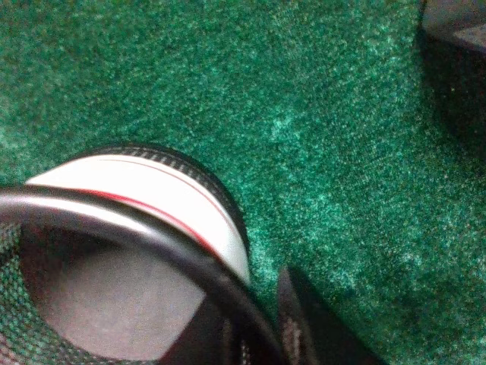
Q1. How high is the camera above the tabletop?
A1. ~16.7 cm

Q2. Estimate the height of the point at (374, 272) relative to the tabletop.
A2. ~0.0 cm

